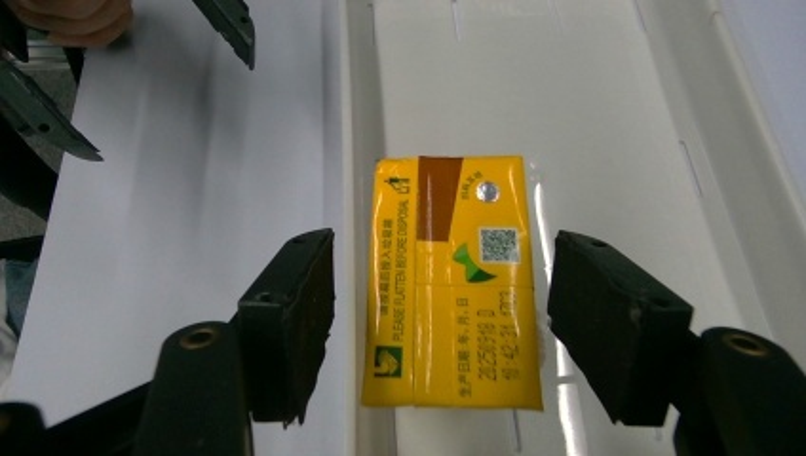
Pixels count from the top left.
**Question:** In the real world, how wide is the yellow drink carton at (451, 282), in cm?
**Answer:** Approximately 3.9 centimeters

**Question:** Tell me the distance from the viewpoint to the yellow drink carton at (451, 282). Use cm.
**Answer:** Approximately 9.9 centimeters

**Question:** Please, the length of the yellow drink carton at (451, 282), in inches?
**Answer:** Approximately 2.4 inches

